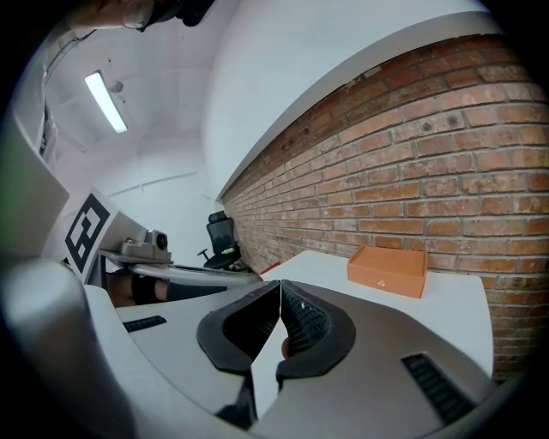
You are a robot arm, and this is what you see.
(1) If you measured from the camera, would the spot at (175,253) or the spot at (348,129) be closer?
Solution: The spot at (348,129)
(2) Is the spot at (211,195) nearer than 4000 mm to the camera or not?
Solution: Yes
(3) At what distance from the camera does the spot at (366,226) appear?
Solution: 429 mm
(4) Which one is deeper in the image, the spot at (393,209) or the spot at (294,128)?
Solution: The spot at (294,128)
(5) What's the depth of the spot at (249,220) in this frame?
Solution: 1443 mm
(6) how far apart the spot at (211,195) and the spot at (249,220)
Solution: 1602 mm
